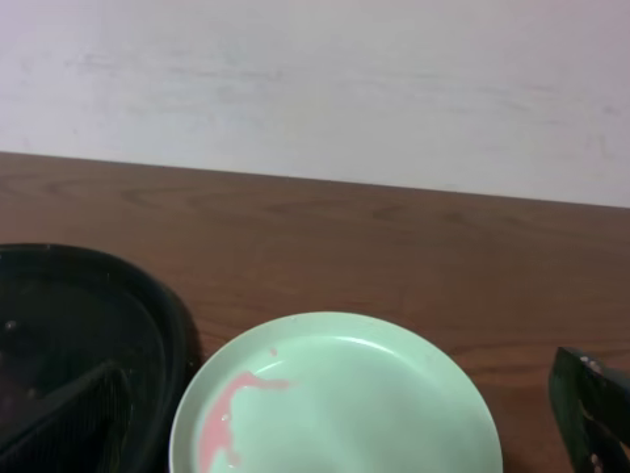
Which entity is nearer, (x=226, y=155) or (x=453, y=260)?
(x=453, y=260)

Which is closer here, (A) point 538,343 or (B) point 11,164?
(A) point 538,343

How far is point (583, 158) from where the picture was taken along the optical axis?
1.817 ft

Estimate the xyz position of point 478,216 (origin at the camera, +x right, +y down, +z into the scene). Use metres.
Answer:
(0.211, -0.026, 0.542)

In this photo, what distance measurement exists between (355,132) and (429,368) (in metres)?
0.369

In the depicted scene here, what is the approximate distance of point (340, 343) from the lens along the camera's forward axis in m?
0.321

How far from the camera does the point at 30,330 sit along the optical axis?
1.108 ft

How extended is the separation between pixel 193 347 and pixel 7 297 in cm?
17.7

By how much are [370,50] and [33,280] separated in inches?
17.54

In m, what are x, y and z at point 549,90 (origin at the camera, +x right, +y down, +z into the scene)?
(0.294, -0.183, 0.521)

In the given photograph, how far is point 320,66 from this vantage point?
54.6 cm

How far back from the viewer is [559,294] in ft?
1.328

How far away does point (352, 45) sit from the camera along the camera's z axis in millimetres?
529

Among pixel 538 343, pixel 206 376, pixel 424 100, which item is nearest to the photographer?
pixel 206 376

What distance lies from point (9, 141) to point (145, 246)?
0.395 metres

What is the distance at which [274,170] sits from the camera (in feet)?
2.048

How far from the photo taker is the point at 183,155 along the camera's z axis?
25.00 inches
